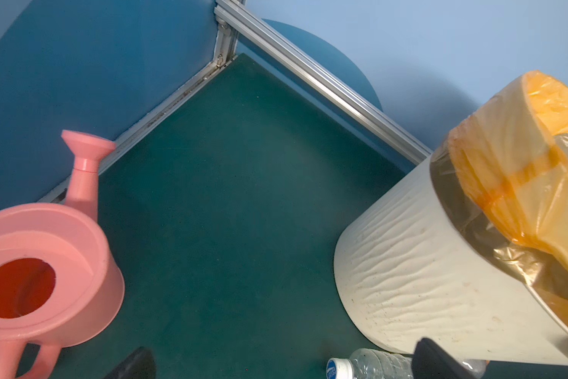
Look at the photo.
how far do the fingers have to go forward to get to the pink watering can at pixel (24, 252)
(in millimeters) Something like 91 mm.
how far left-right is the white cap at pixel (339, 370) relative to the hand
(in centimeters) 7.7 cm to the right.
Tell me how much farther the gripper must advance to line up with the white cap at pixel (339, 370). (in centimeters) 13.5 cm ahead.
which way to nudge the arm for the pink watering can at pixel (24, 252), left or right That's left.
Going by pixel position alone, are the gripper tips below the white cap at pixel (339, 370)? No.
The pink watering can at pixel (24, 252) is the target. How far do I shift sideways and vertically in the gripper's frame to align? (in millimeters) The gripper should go 180 mm to the left and 21 mm down.
